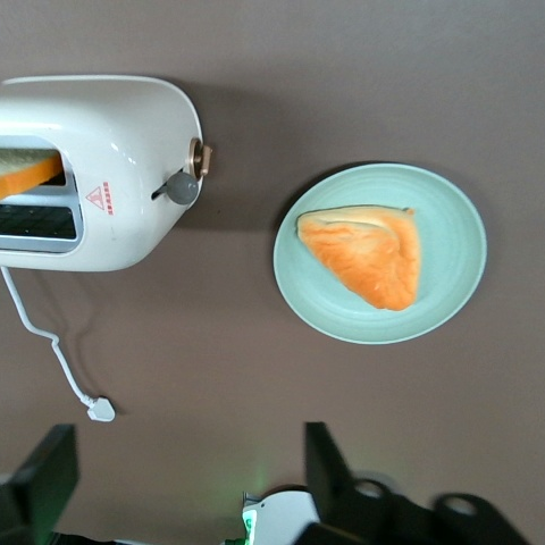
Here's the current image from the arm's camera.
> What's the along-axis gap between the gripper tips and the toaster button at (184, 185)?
roughly 17.6 centimetres
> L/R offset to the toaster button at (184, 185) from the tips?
left 1.8 centimetres
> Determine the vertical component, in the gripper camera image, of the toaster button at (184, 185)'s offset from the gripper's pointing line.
up 9.5 centimetres
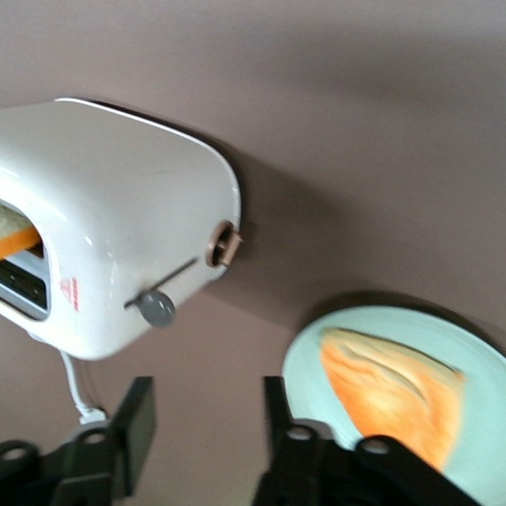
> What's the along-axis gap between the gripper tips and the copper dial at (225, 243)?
roughly 18.6 centimetres
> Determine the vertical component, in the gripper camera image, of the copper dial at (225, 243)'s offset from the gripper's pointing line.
up 2.8 centimetres
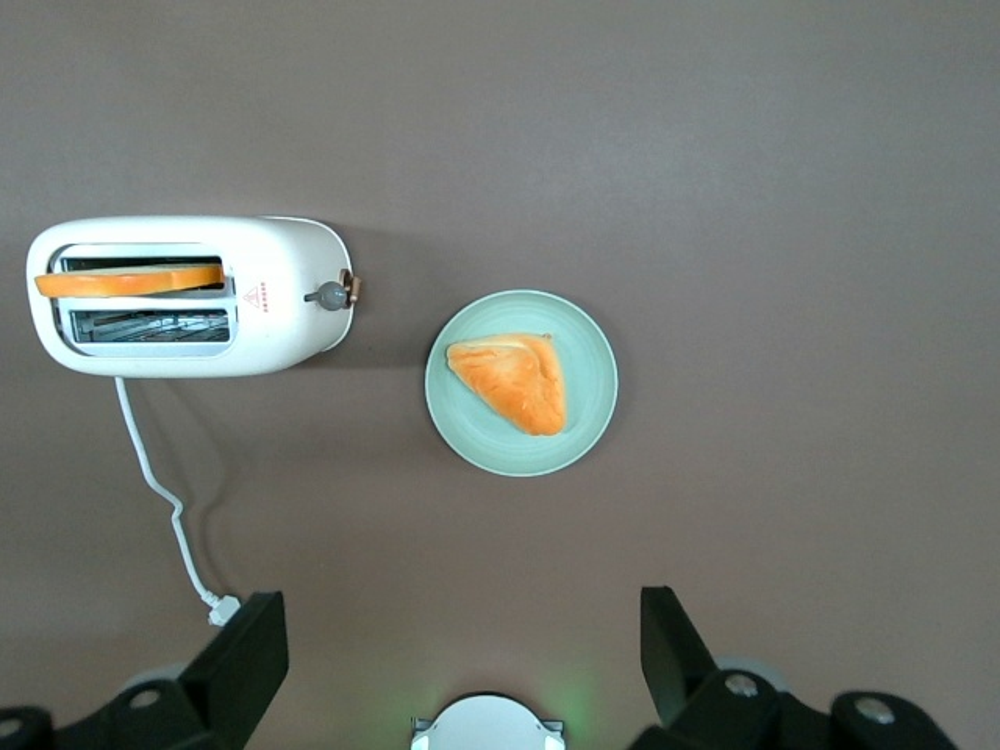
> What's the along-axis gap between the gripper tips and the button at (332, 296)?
roughly 35.1 centimetres
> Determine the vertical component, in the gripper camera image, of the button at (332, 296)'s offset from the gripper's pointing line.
up 7.5 centimetres
